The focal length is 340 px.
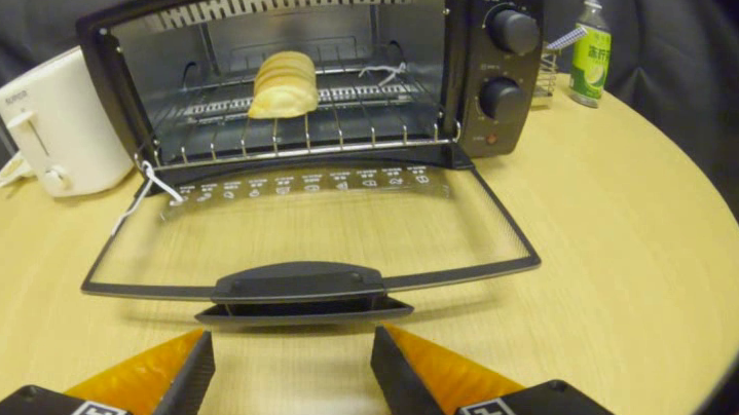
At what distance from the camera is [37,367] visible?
11.7 cm

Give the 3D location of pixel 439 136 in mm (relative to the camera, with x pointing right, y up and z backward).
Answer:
(57, 64, -258)

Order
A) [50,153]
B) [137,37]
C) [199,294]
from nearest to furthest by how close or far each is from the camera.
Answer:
[199,294] → [137,37] → [50,153]

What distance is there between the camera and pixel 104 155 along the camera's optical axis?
23.9cm

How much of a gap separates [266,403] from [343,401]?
0.039 metres

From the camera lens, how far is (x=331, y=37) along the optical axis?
1.214 feet

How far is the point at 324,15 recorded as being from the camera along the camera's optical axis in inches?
13.66

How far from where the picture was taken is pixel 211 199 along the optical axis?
0.262 m

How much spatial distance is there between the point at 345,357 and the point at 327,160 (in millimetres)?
161

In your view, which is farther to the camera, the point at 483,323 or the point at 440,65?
the point at 440,65

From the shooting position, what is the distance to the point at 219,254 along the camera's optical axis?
21.6 centimetres

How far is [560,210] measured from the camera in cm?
26.0

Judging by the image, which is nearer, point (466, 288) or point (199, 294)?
point (199, 294)

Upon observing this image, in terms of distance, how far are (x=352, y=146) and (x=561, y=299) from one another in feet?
0.641

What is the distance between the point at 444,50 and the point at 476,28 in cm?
3.2

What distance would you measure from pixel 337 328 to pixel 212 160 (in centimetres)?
16.4

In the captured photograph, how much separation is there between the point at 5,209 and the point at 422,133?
523 millimetres

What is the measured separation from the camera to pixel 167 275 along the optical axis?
19.7 centimetres

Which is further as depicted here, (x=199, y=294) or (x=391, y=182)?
(x=391, y=182)

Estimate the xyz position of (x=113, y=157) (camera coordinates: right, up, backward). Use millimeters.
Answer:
(-239, 58, -250)

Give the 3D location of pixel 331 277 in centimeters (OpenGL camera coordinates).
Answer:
(-1.7, -3.7, -15.2)

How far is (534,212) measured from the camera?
0.256 meters

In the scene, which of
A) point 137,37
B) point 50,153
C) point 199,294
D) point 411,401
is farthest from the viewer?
point 50,153
